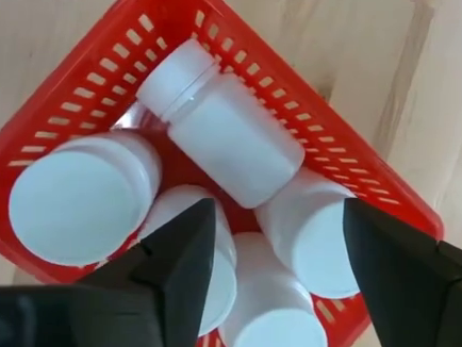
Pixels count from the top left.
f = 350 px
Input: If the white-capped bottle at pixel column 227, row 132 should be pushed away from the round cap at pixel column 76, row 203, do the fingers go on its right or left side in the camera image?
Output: Left.
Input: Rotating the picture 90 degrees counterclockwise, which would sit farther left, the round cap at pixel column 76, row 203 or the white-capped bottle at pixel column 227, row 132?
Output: The white-capped bottle.
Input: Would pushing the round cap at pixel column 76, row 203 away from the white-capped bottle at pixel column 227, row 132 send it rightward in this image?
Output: No.
